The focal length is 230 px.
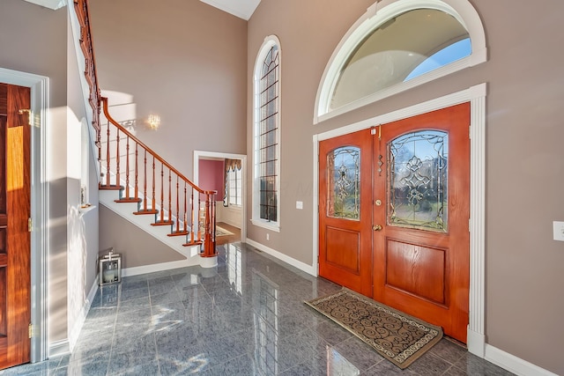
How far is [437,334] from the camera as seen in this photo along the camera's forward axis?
2115 mm

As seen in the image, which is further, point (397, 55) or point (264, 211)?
point (264, 211)

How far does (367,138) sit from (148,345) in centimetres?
306

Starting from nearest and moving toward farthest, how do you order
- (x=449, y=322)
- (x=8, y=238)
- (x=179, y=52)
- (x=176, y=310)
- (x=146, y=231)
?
(x=8, y=238), (x=449, y=322), (x=176, y=310), (x=146, y=231), (x=179, y=52)

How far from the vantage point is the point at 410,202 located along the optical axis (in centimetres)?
244

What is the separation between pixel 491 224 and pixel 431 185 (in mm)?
557

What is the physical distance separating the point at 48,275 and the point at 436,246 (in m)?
3.30

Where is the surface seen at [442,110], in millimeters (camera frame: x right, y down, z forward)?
(1486, -717, 2146)

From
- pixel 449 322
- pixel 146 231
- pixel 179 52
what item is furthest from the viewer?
pixel 179 52

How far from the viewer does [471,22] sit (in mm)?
1955

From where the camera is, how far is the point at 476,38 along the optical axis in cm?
192

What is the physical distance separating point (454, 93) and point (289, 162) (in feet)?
8.53

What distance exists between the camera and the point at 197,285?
3258mm

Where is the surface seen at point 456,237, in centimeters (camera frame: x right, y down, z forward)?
(156, 44, 207)

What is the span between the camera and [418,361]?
71.7 inches

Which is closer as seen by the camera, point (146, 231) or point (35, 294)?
point (35, 294)

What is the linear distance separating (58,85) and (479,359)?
3.96 metres

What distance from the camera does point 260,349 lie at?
77.0 inches

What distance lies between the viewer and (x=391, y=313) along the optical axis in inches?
97.3

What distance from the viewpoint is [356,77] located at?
3.27m

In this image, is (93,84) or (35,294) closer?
(35,294)

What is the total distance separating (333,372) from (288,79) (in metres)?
4.22

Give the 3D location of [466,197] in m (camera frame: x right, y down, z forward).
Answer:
(1.59, 0.08, 2.00)
